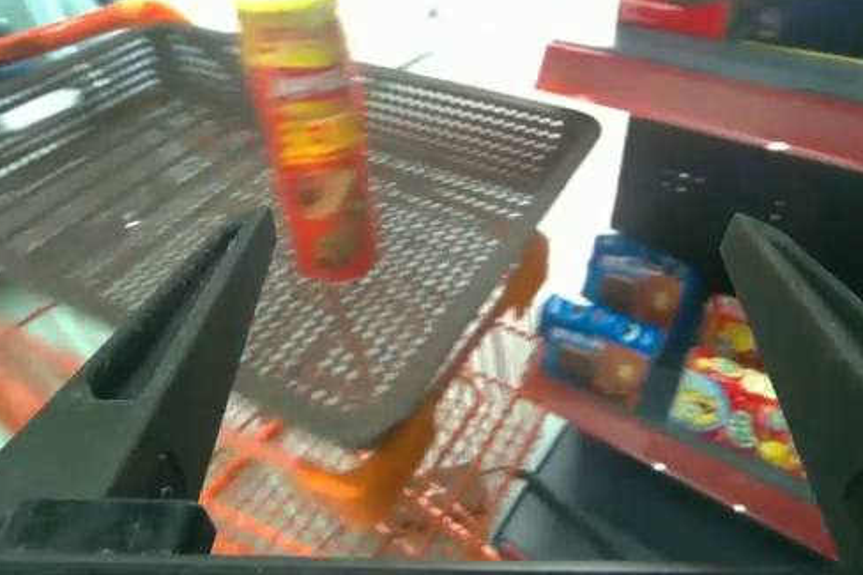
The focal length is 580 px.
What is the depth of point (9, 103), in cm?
54.2
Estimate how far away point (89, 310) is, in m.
0.344
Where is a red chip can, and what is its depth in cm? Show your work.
Location: (308, 133)
Endpoints: (267, 147), (365, 122)
Apparent size = √((365 - 267)² + (147 - 122)²) = 101 px
Actual size ≈ 6.2 cm
Depth = focal length × actual size / apparent size = 580 × 6.2 / 101 = 35.6 cm
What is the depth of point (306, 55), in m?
0.317
